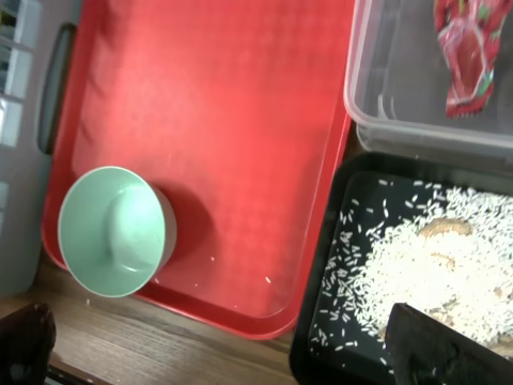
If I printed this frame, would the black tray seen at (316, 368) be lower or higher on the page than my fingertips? lower
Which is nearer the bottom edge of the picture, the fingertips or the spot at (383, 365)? the spot at (383, 365)
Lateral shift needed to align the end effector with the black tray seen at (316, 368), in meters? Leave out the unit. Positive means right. 0.08
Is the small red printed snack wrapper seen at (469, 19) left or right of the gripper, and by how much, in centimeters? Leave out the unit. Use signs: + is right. 18
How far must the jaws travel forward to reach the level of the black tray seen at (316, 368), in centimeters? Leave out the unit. 12
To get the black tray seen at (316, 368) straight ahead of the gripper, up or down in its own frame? down
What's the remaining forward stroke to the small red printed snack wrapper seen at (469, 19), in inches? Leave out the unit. 8
